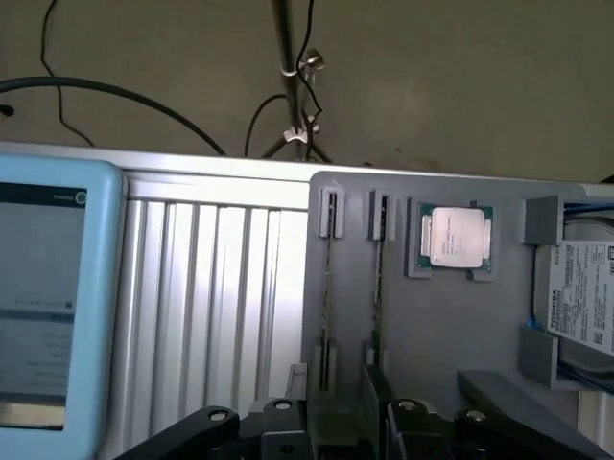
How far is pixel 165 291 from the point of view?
0.950 feet

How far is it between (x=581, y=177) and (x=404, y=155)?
0.545m

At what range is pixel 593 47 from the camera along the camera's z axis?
115.9 centimetres

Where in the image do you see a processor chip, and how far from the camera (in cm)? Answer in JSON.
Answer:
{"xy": [457, 237], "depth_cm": 26.6}

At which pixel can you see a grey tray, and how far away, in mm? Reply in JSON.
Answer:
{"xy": [432, 325], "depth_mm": 278}

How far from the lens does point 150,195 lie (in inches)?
11.39

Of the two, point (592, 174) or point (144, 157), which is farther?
point (592, 174)

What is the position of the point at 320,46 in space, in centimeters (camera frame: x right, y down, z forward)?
(4.5, -57.5, 114.7)

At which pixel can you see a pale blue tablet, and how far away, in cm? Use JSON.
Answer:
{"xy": [48, 307], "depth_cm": 25.7}

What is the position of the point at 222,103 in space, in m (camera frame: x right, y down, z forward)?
(-0.256, -0.401, 1.146)

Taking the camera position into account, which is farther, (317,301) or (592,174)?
(592,174)

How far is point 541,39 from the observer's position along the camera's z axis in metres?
1.156

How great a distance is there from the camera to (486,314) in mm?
278

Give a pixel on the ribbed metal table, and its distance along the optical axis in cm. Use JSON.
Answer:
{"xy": [221, 288], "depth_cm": 29.1}

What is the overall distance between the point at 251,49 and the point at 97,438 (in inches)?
44.96

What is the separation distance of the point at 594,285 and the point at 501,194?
0.090 metres

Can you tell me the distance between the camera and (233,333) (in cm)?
28.9

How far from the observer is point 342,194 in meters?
0.258

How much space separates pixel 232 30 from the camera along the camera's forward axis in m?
1.154

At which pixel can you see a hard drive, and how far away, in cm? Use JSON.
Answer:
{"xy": [579, 296], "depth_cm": 22.6}

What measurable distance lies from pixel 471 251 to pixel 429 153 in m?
0.941
